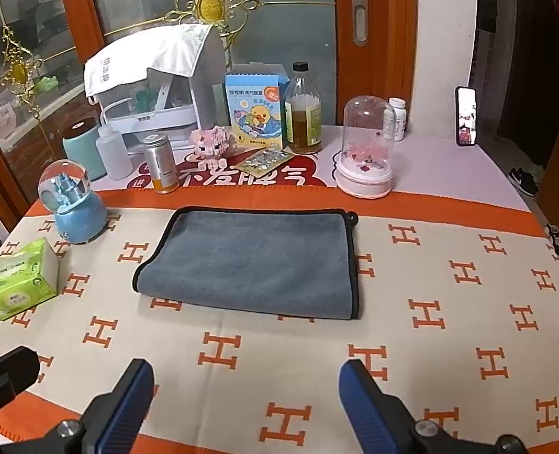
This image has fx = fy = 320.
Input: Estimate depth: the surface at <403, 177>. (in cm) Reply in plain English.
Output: The z-distance from the camera to the surface at <403, 177> is 62.0 cm.
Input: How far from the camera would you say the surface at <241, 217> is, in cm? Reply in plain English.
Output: The surface at <241, 217> lies at roughly 51.6 cm from the camera.
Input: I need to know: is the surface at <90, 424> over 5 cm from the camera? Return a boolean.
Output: true
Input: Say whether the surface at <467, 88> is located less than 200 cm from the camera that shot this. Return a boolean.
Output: true
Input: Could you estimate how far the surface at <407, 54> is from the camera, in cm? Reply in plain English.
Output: The depth of the surface at <407, 54> is 66.5 cm.
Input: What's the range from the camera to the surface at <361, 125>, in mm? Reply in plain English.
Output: Seen from the camera, the surface at <361, 125> lies at a depth of 503 mm.
